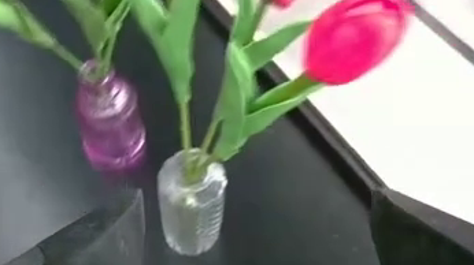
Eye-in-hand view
Query: The red tulip at (356, 30) and the purple vase: which of them is farther from the lens?
Result: purple vase
Query: How wide do my fingers need to spread to hold the purple vase? Answer in inches. No need to be exact. Number only.
Result: 2
Query: Judging from the image, how far is the purple vase at (106, 101) from the red tulip at (356, 30)? Answer in inches. No need to be exact. Number only.
Result: 11
